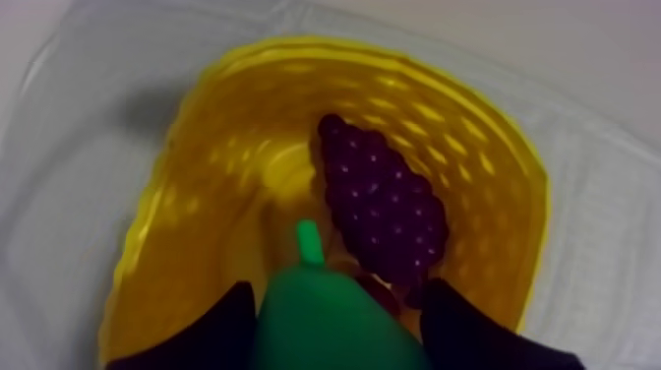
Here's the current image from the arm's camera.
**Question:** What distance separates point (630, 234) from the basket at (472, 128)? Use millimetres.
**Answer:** 274 millimetres.

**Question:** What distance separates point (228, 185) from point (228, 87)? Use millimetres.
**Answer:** 78 millimetres.

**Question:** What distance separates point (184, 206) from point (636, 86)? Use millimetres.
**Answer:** 466 millimetres.

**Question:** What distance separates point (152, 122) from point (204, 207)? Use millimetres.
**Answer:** 122 millimetres.

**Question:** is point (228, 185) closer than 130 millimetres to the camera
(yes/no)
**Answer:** No.

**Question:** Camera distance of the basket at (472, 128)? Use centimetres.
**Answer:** 21.8 centimetres.

